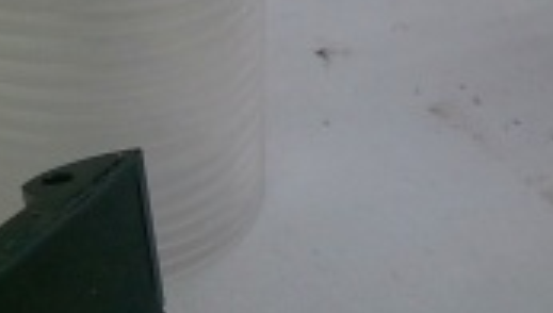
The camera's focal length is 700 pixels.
is the spot at [318, 301] closer than 2.7 in to the camera
no
Which one's further back, the spot at [433, 154] or the spot at [161, 199]? Use a full sentence.
Of the pair the spot at [433, 154] and the spot at [161, 199], the one farther out is the spot at [433, 154].
What depth would a depth sensor at the camera report for the spot at [500, 289]? In inches, please. Use a full sentence.
The camera's distance to the spot at [500, 289] comes out to 6.5 in.
